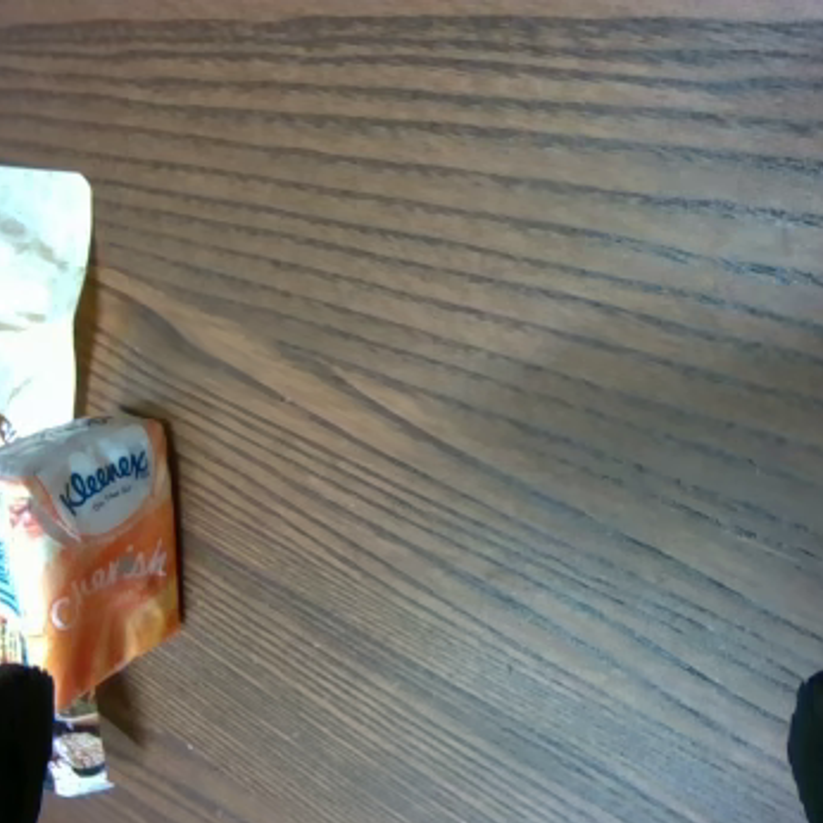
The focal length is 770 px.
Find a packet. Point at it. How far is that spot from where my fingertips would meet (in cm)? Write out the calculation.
Where the fingertips would meet: pixel (424, 709), depth ~ 9.5 cm
Packet: pixel (70, 491), depth ~ 20.5 cm
Ahead = object depth - fingertip depth = 20.5 - 9.5 = 11.0 cm
Right of the fingertips ~ -9.5 cm
Down from the fingertips ~ -1.7 cm
Straight-line distance = sqrt(ahead**2 + right**2 + down**2) = sqrt(11.0**2 + (-9.5)**2 + (-1.7)**2) = 14.6 cm
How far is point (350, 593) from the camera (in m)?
0.22
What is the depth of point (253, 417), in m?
0.22
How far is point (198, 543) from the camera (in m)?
0.24
